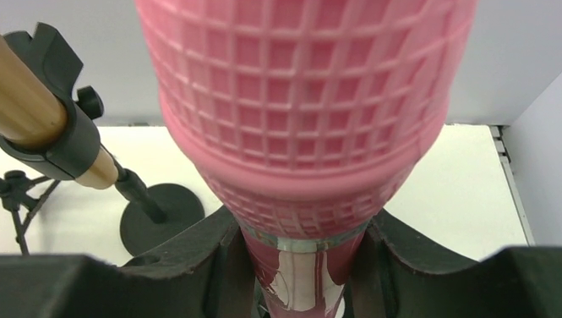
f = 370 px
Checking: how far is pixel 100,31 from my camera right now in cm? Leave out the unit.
43.1
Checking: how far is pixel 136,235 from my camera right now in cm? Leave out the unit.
50.0
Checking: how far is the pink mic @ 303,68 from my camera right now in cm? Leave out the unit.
4.9
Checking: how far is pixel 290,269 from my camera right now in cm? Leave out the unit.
10.2
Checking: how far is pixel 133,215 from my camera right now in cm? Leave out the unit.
51.2
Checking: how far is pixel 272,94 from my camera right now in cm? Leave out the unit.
5.2
